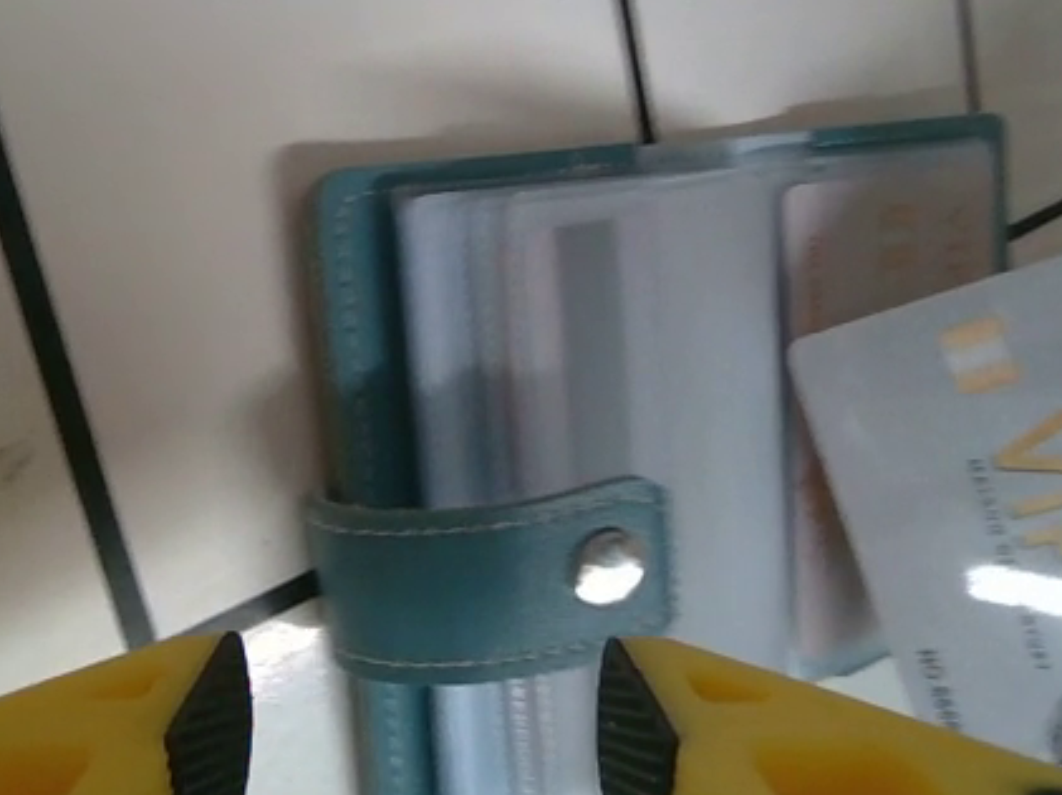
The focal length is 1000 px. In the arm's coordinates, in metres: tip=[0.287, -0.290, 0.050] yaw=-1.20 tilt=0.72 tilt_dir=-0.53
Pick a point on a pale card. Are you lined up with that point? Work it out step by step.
Pale card: at (1020, 490)
Where the gripper would land, going straight down: (237, 572)
Offset right in the picture ≈ 0.120 m
Offset up in the picture ≈ 0.004 m
Picture right, in the arm's axes = (cos(yaw), sin(yaw)) = (cos(-1.20), sin(-1.20)) = (0.362, -0.932)
Picture up, in the arm's axes = (-sin(yaw), cos(yaw)) = (0.932, 0.362)
Move = offset right × picture right + offset up × picture up = 0.120 × (0.362, -0.932) + 0.004 × (0.932, 0.362) = (0.047, -0.110) m
Goal = tip + move = (0.287, -0.290) + (0.047, -0.110) = (0.334, -0.400) m
Length of the move = √(0.047² + (-0.110)²) = 0.120 m
Lined up (within 0.02 m)? 0.120 ≥ 0.02, so no
